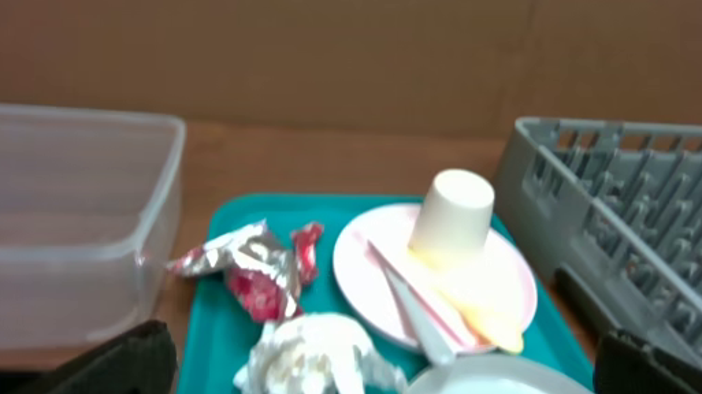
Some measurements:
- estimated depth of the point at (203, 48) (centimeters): 57.8
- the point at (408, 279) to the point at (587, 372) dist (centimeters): 15.9
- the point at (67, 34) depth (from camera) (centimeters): 55.6
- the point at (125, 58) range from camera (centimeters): 57.6
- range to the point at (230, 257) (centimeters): 35.4
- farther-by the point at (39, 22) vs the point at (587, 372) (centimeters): 21.3
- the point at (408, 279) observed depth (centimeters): 39.1
